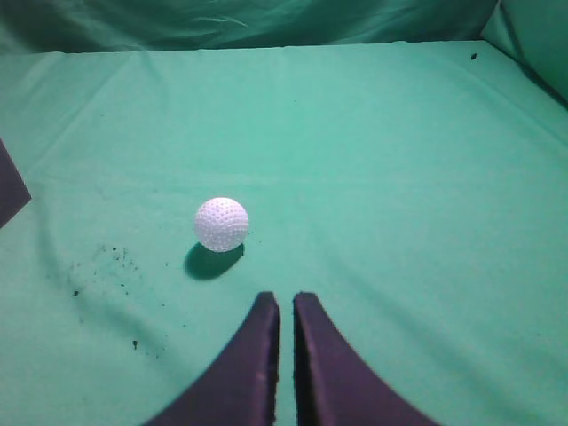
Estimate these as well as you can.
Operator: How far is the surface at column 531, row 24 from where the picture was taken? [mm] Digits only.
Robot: 523
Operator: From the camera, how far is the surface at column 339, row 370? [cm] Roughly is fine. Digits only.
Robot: 8
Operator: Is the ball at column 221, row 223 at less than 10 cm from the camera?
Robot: no
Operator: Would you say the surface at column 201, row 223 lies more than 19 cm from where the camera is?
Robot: yes
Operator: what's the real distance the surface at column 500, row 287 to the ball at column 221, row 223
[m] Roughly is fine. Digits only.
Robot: 0.19
